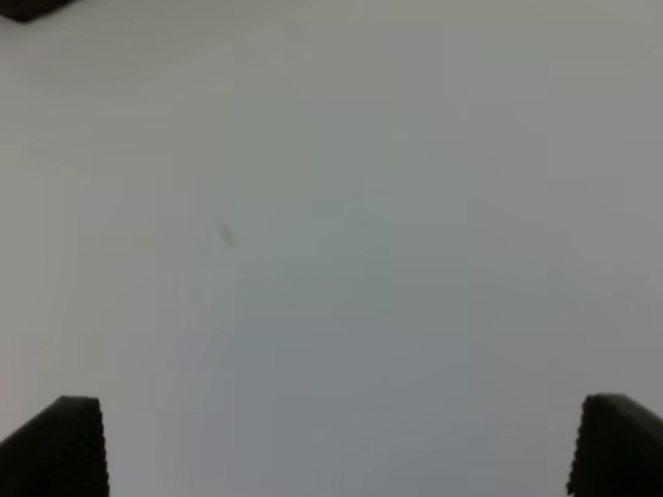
Q1. Looking at this photo, what's the depth of pixel (94, 396)?
a: 171 mm b: 1342 mm c: 339 mm d: 675 mm
A1. c

Q2. need distance pixel (269, 28) to pixel (541, 114)
a: 60 mm b: 160 mm c: 36 mm d: 98 mm
A2. b

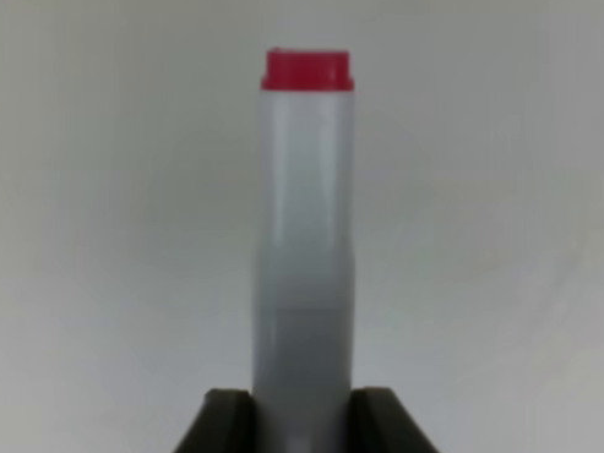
Q3. Looking at this photo, what's the depth of pixel (21, 251)?
a: 340 mm b: 160 mm
A3. b

Q4. need distance pixel (21, 251) to pixel (69, 119)
a: 10 mm b: 31 mm c: 6 mm d: 18 mm
A4. b

